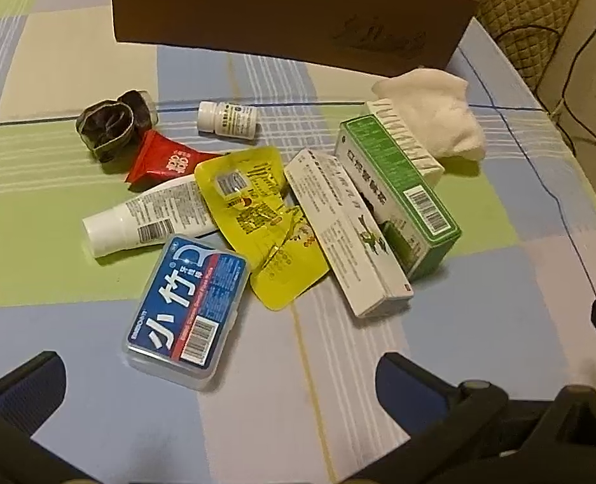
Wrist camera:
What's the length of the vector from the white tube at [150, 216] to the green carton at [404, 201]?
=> around 0.170 m
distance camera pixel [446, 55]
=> around 0.447 m
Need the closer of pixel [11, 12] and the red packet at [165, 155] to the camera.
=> the red packet at [165, 155]
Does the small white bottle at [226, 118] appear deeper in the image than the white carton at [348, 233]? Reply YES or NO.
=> YES
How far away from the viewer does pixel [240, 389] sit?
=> around 0.282 m
